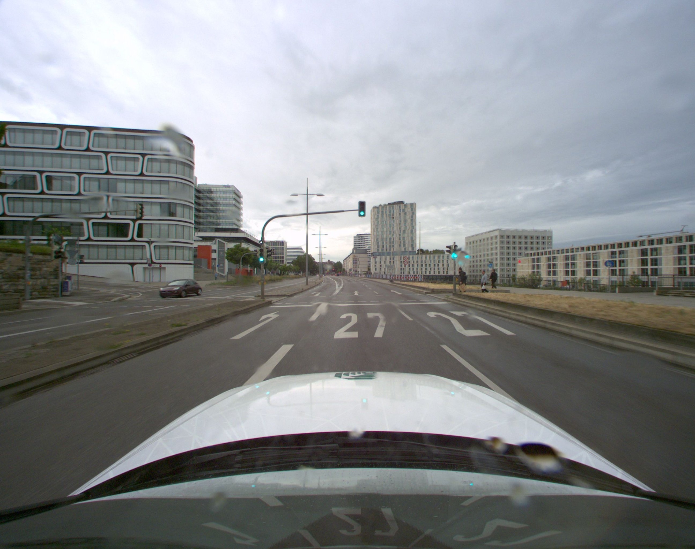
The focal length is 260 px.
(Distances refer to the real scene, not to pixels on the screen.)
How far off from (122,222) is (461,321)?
175ft

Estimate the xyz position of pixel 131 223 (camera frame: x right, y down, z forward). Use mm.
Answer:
(-35633, -7919, 41895)

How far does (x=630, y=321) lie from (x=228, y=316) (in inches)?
438

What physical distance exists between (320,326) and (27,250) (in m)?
22.5

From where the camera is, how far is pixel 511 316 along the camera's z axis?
8.54 m

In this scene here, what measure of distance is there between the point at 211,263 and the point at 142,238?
3669 centimetres

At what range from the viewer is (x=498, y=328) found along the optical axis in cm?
692

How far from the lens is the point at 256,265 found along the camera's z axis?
5252 centimetres

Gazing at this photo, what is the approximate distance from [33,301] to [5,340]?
45.3 feet

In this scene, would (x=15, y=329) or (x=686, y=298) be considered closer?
(x=15, y=329)

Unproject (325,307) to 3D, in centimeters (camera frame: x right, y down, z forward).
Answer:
(-126, 157, 1207)

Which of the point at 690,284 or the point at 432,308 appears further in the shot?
the point at 690,284

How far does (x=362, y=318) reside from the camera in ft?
29.2

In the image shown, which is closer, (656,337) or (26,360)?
(26,360)

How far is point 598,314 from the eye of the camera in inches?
252

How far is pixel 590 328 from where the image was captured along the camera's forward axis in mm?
5701

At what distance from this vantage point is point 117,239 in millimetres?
41588

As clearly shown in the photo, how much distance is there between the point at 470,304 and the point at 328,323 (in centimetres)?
697

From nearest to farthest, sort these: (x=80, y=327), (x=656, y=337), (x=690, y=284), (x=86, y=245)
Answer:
(x=656, y=337)
(x=80, y=327)
(x=690, y=284)
(x=86, y=245)

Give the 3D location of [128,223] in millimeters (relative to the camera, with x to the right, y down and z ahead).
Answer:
(-35953, -7767, 41785)

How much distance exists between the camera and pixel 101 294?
22.5 meters

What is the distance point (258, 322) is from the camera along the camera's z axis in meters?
8.76

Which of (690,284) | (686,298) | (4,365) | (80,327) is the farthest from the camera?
(690,284)
